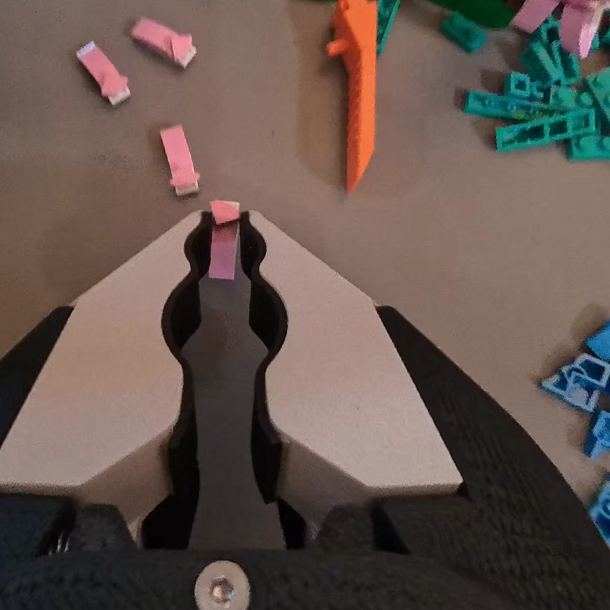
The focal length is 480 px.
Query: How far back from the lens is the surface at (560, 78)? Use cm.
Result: roughly 18.4 cm
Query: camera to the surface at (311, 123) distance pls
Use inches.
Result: roughly 6.8 in
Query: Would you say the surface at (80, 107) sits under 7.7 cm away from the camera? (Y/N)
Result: N
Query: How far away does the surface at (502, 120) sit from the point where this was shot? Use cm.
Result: roughly 18.4 cm
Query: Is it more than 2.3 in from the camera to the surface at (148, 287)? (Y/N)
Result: Y
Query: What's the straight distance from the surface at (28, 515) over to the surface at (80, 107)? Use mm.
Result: roughly 150 mm
